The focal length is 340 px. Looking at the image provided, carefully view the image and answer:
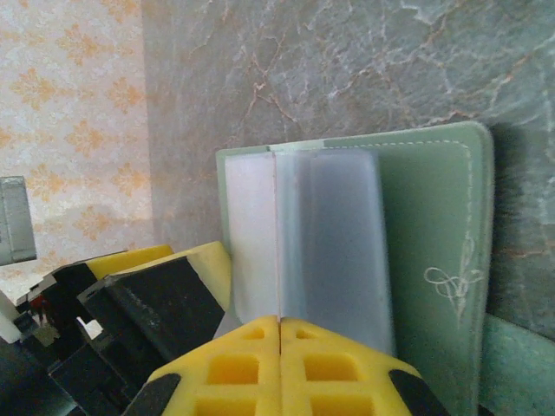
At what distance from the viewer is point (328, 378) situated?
73 millimetres

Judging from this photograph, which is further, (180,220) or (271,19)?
(180,220)

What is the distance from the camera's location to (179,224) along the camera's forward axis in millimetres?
376

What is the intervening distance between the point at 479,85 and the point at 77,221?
24.62 inches

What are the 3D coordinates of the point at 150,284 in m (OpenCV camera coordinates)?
(-0.058, 0.035, 0.151)

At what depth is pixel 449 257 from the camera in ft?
0.250

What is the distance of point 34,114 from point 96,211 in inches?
6.77

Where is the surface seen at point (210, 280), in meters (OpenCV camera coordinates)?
(-0.035, 0.038, 0.170)

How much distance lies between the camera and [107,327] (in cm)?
14.3

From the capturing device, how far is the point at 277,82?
15.2 centimetres

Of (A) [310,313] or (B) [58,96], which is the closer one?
(A) [310,313]

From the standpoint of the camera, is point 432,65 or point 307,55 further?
point 307,55

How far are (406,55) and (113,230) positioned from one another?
606 mm

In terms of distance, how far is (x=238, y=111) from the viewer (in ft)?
0.647

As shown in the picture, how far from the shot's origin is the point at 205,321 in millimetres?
164

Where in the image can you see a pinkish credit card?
(276, 234)

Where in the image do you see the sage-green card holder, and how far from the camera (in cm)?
[434,217], 7.9 cm

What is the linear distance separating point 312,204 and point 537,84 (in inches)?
2.53

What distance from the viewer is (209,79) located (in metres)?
0.240
